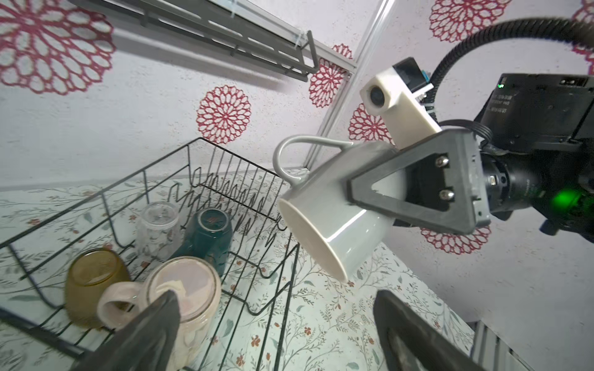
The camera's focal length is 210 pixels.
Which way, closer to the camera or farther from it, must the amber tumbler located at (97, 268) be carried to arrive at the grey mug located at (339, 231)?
closer

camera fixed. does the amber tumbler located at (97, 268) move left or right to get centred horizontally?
right

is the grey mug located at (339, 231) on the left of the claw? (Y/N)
N

